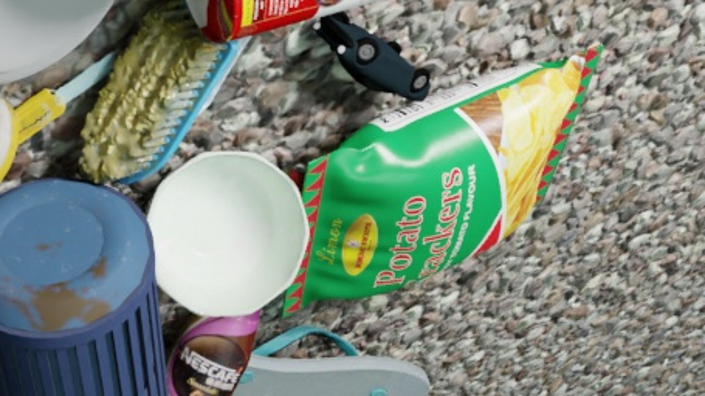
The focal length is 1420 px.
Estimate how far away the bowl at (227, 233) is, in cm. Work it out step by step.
Edge pixels: (227, 150), (227, 316)
Physical size: about 11.7 cm
Apparent size = 316 - 150 = 166 px
Depth = focal length * physical size / apparent size = 1420 * 11.7 / 166 = 100.1 cm
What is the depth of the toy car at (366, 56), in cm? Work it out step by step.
Edge pixels: (317, 28), (428, 93)
Physical size: about 8.9 cm
Apparent size = sqrt((428 - 317)^2 + (93 - 28)^2) = 129 px
Depth = focal length * physical size / apparent size = 1420 * 8.9 / 129 = 98.0 cm
